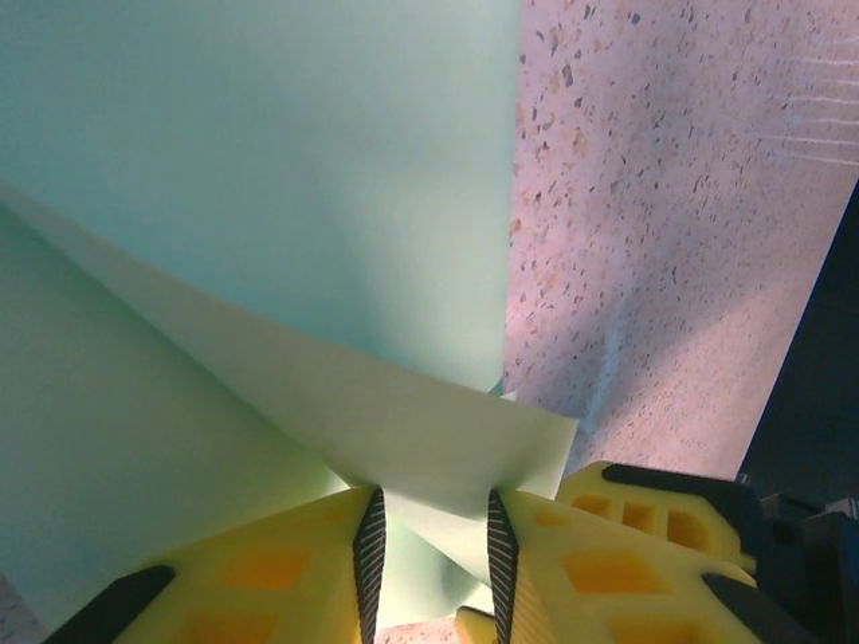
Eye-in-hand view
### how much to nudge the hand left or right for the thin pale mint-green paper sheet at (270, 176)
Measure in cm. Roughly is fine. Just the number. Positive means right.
-2

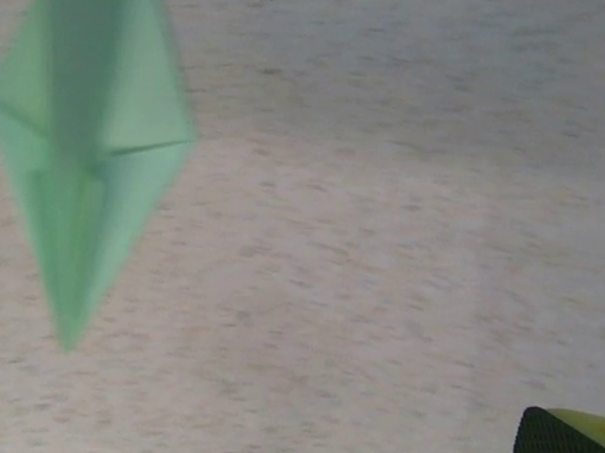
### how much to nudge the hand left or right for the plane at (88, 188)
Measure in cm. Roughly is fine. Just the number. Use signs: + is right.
-9

